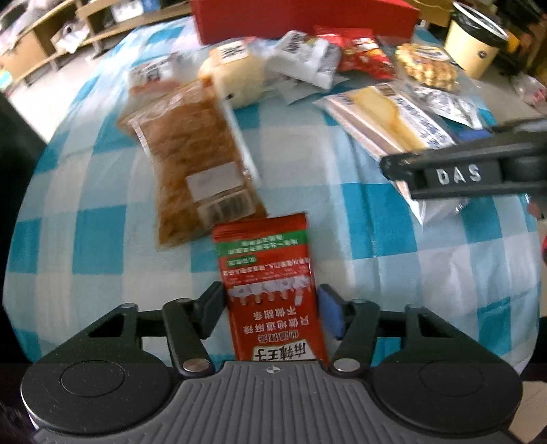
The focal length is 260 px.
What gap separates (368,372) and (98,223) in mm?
208

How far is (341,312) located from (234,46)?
215 mm

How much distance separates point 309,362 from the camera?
6.2 centimetres

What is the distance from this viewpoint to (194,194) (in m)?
0.158

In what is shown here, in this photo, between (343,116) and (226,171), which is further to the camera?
(343,116)

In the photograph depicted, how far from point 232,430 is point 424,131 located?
22.4cm

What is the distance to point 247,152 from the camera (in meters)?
0.172

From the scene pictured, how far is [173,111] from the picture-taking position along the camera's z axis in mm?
154

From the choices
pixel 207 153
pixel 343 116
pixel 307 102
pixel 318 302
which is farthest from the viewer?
pixel 307 102

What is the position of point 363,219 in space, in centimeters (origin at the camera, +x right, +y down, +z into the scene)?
(6.4, -0.8, 17.3)

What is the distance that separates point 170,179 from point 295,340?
12.5cm

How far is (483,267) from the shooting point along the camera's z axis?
0.162m

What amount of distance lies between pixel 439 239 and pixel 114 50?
1.702 ft

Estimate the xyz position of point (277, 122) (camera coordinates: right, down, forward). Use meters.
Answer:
(0.004, -0.090, 0.199)

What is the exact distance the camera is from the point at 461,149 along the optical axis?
0.096 m

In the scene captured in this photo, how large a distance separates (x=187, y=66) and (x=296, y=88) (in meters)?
0.114

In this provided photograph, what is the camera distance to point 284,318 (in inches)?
5.48

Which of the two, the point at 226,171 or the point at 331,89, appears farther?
the point at 331,89

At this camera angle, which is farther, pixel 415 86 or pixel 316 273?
pixel 415 86

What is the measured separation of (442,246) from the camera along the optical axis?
0.168 meters

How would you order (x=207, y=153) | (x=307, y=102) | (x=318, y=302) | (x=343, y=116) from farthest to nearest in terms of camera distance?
(x=307, y=102) → (x=343, y=116) → (x=207, y=153) → (x=318, y=302)

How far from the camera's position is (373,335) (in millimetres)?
73

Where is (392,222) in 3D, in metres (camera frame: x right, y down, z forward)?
(0.087, -0.006, 0.173)
